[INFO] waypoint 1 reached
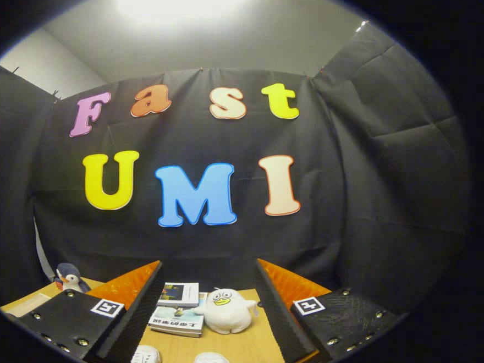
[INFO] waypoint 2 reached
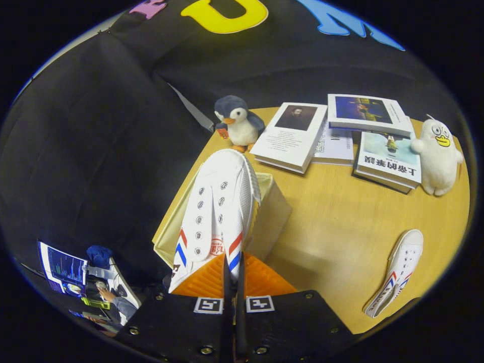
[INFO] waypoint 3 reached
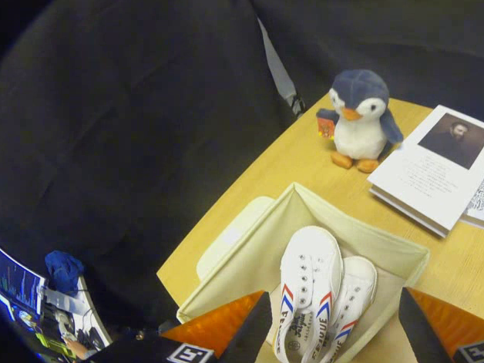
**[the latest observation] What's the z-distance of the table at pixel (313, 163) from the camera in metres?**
Approximately 0.590 meters.

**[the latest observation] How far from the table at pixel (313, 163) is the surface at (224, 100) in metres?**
Approximately 0.554 meters.

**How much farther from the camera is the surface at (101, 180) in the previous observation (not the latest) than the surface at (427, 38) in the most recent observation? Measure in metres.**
0.250 meters.

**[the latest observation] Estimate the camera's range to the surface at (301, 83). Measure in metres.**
Approximately 1.035 meters.

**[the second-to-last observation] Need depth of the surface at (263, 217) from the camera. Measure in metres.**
Approximately 0.272 meters.

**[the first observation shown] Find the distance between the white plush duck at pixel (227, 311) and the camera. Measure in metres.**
Approximately 0.395 meters.

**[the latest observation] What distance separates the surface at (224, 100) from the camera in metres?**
Approximately 0.968 meters.

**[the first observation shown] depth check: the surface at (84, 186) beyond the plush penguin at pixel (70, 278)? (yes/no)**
Yes.

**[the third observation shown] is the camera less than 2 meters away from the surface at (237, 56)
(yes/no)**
Yes.

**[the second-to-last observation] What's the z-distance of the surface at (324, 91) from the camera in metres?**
Approximately 0.512 meters.

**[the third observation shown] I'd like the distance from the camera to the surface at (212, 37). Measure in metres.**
Approximately 0.809 meters.

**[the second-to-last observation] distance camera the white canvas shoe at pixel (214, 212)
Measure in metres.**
Approximately 0.148 meters.

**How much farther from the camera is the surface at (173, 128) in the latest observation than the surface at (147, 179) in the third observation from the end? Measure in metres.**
0.122 meters.

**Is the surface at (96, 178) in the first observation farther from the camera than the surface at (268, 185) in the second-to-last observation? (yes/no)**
Yes.

